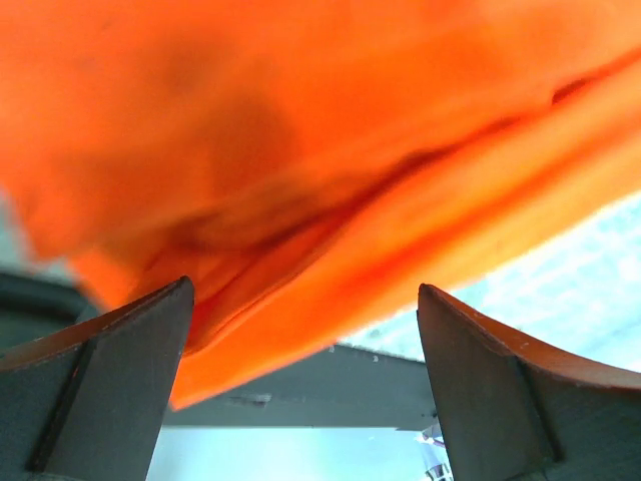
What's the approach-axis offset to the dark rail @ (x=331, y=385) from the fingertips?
33 millimetres
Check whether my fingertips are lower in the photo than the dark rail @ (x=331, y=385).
no
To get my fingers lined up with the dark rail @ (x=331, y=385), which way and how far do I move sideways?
right 15 millimetres
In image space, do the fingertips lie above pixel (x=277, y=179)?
no
